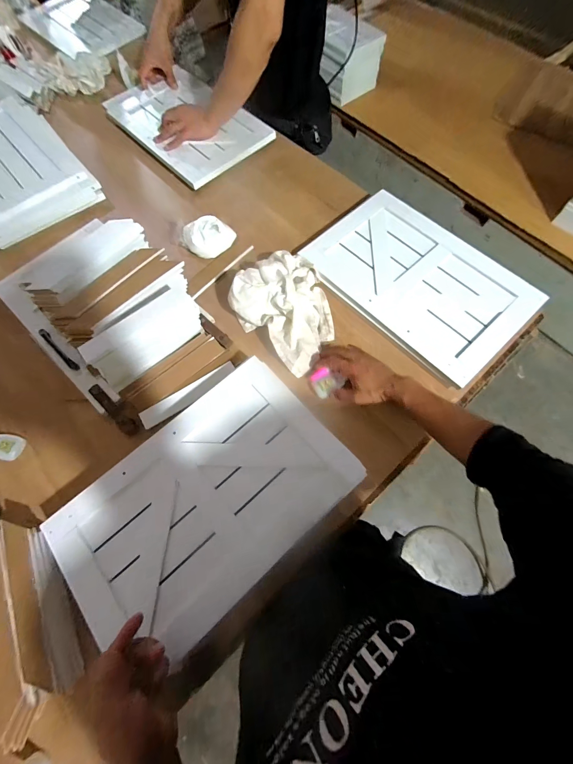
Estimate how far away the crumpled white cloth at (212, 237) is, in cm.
66.0
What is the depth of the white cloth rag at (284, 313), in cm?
57.9
